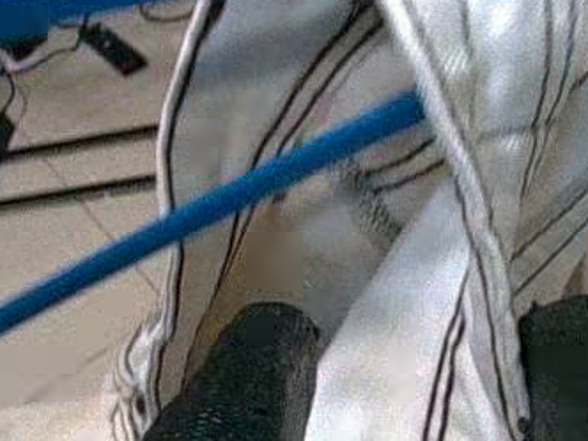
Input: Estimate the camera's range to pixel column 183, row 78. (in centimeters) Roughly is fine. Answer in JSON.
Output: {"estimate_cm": 14}
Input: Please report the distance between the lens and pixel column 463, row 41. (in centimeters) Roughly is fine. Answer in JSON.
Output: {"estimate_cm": 9}
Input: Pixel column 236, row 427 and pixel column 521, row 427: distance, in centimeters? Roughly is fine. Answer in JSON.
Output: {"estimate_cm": 4}
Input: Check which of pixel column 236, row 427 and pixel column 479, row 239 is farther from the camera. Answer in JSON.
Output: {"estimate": "pixel column 479, row 239"}
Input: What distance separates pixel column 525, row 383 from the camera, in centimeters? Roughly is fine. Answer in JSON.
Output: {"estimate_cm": 9}
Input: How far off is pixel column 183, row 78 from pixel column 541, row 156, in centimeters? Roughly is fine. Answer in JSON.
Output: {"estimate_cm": 7}
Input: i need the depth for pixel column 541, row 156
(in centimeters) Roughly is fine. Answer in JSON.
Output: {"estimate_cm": 9}
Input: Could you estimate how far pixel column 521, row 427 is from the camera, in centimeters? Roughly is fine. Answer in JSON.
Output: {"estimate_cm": 9}
